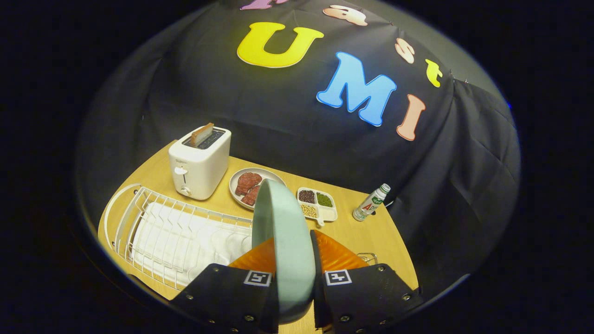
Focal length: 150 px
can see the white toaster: Yes
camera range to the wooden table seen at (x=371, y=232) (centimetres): 53.3
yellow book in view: No
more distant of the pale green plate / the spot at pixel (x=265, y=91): spot at pixel (x=265, y=91)
